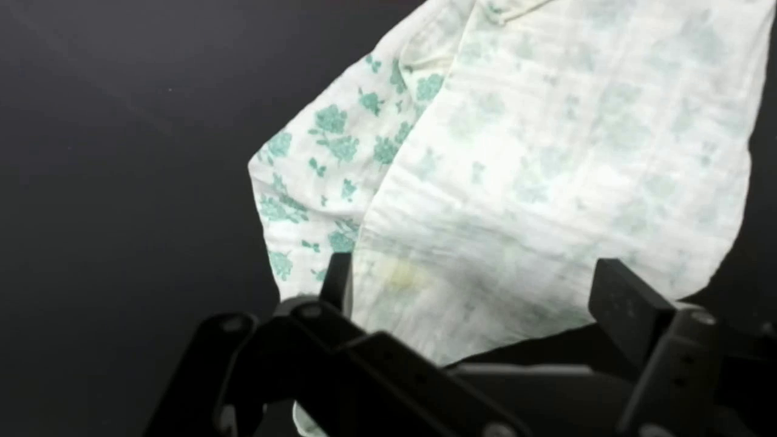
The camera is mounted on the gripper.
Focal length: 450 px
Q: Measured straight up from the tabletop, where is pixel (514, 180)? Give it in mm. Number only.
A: 34
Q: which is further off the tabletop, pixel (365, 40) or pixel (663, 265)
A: pixel (663, 265)
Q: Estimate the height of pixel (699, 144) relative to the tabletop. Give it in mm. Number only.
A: 39
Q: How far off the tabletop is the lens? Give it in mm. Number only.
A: 220
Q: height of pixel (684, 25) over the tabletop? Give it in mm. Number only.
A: 39
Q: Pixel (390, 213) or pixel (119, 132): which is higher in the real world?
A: pixel (390, 213)
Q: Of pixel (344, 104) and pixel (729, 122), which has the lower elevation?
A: pixel (344, 104)
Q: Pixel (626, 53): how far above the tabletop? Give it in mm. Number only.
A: 34
